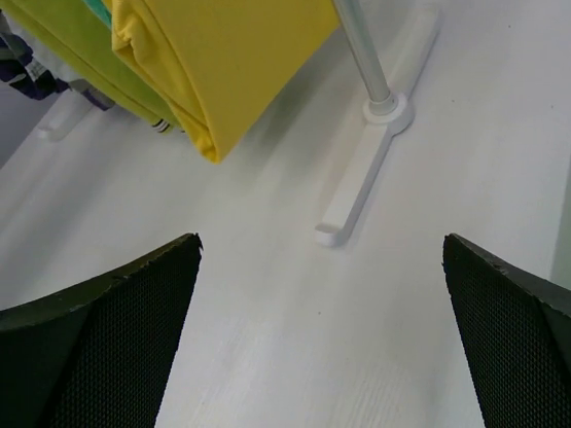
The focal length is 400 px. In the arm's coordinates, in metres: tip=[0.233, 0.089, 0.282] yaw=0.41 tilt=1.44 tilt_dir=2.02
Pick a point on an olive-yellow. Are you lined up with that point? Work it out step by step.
Olive-yellow: at (62, 27)
Spot straight below the gripper: (405, 356)
Error right in the image: about -0.291 m
Error up in the image: about 0.288 m
Image right, in the arm's axes = (cos(yaw), sin(yaw)) = (cos(0.41), sin(0.41)) = (0.917, 0.399)
Image up, in the arm's axes = (-sin(yaw), cos(yaw)) = (-0.399, 0.917)
Move = error right * image right + error up * image up = -0.291 * (0.917, 0.399) + 0.288 * (-0.399, 0.917) = (-0.382, 0.148) m
New position = tip + move = (0.233, 0.089) + (-0.382, 0.148) = (-0.149, 0.237) m
Length of the move = sqrt((-0.382)^2 + 0.148^2) = 0.410 m
Lined up (within 0.02 m)? 0.410 >= 0.02, so no
